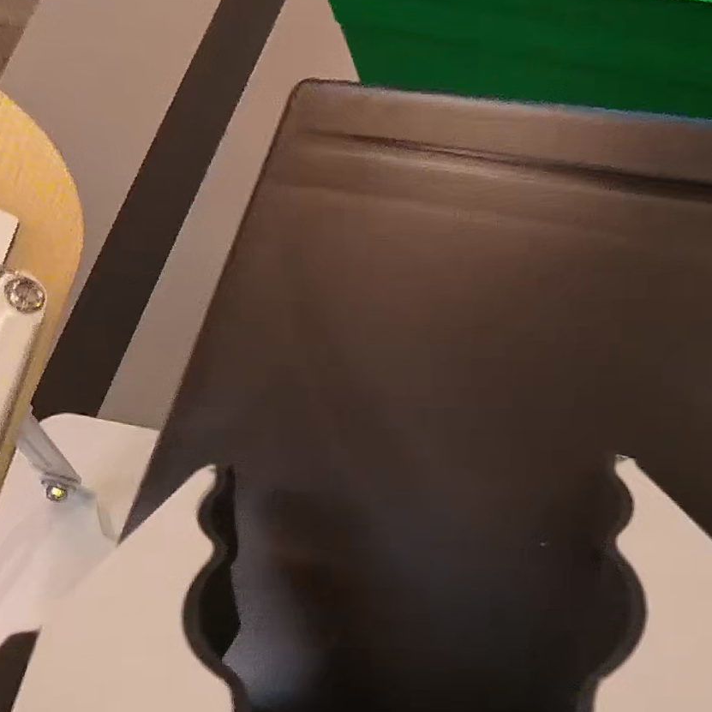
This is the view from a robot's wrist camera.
Tell me how far it is between the black cabinet @ 529,292 and the point at 7,674.
[A] 86mm [B] 134mm
B
Could you tell me how far apart the point at 391,24 and the point at 500,494 really are?
[A] 372mm [B] 609mm
A
Camera distance of the point at 361,110?
[A] 130mm [B] 338mm [C] 209mm [D] 80mm
C
Camera-wise, the black cabinet @ 529,292 or the point at 121,621, which is closer?
[A] the point at 121,621 [B] the black cabinet @ 529,292
A
In this image, is the point at 7,674 over 36mm away from the camera?
[A] No [B] Yes
B
How far is the point at 595,535 from me, looking through this camera?
[A] 139mm [B] 206mm
A
Depth estimate for the point at 391,24, please.
[A] 939mm [B] 458mm [C] 223mm [D] 109mm
B
How far off is the point at 500,494 from whoever took this picture?
[A] 148mm [B] 234mm
A
